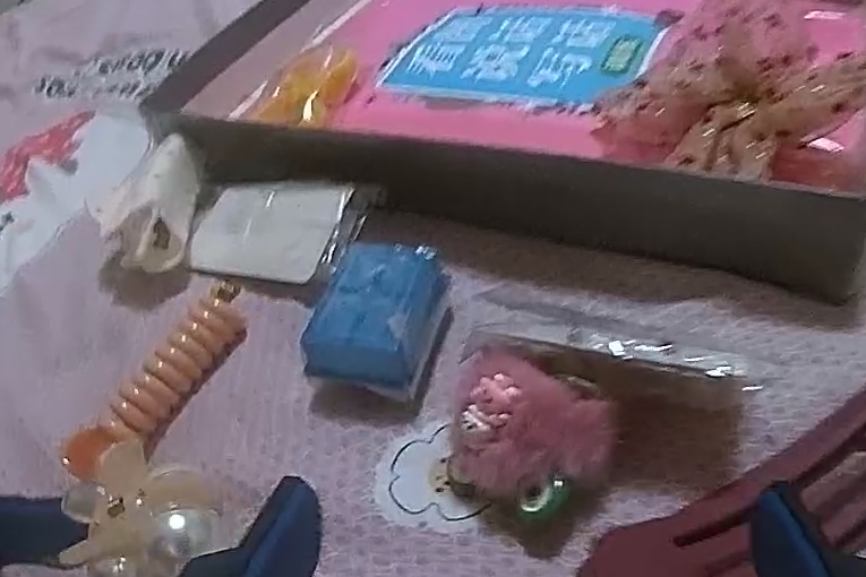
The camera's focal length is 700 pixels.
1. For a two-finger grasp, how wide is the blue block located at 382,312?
Measured across, the blue block located at 382,312 comes to 3.5 centimeters.
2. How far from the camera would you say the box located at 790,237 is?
The range from the camera to the box located at 790,237 is 18.8 centimeters.
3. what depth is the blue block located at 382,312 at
Relative to the camera, the blue block located at 382,312 sits at a depth of 18.3 centimeters.
